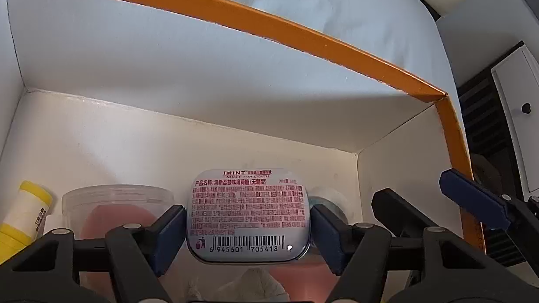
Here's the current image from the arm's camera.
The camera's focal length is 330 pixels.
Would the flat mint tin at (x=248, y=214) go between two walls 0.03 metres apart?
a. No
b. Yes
a
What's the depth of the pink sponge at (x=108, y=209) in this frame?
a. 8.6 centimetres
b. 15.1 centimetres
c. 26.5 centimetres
b
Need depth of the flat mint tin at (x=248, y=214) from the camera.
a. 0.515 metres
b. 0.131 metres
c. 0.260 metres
b
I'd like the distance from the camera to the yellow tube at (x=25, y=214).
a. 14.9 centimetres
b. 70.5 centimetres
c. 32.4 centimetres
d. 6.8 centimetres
a
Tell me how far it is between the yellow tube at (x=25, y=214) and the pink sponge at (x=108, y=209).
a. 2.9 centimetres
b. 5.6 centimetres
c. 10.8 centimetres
b
